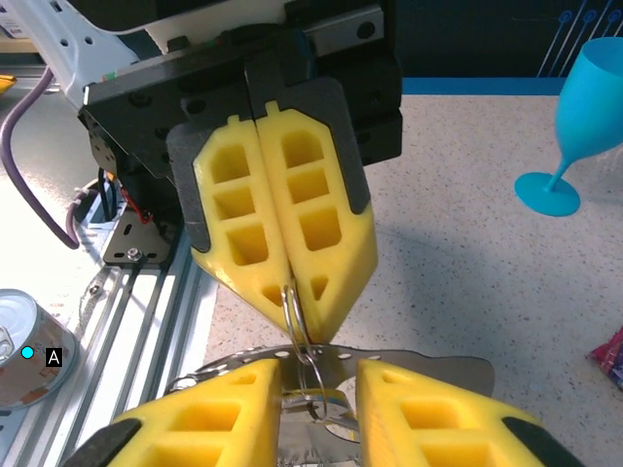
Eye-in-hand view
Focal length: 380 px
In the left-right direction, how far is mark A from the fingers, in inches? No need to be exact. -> left by 8
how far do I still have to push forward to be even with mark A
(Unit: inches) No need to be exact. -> 6
